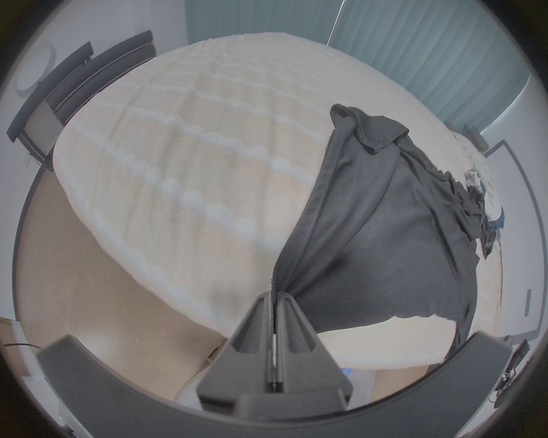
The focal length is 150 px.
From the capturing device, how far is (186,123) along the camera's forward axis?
0.495 ft

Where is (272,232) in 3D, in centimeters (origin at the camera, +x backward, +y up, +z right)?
(-12.3, -1.1, -0.1)

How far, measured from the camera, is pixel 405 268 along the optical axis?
0.417 feet

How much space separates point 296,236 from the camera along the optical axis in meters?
0.118

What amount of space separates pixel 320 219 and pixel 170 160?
0.531 feet

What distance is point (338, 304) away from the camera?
115mm

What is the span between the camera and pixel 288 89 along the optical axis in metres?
0.209

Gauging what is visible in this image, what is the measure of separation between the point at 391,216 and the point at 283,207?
0.418ft

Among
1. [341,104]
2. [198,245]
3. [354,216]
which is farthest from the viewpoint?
[341,104]

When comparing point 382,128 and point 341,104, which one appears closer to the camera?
point 382,128

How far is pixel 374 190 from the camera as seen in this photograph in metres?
0.145

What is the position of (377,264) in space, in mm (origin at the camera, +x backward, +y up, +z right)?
(-127, -46, 105)

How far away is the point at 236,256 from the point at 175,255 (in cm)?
5.2

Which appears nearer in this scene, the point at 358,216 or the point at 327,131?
the point at 358,216

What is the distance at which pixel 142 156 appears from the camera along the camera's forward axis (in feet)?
0.415

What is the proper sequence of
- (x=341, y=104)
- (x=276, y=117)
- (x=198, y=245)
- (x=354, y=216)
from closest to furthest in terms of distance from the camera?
(x=198, y=245) → (x=354, y=216) → (x=276, y=117) → (x=341, y=104)

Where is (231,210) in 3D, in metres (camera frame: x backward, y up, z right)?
(-0.126, 0.007, -0.037)

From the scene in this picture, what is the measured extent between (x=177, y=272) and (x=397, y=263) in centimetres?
21.5

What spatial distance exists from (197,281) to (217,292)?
0.059ft

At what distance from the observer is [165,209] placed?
0.380ft

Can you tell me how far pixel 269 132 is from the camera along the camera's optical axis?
0.535 feet

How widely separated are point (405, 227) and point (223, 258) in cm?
20.1

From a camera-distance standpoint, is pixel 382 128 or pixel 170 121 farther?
pixel 382 128
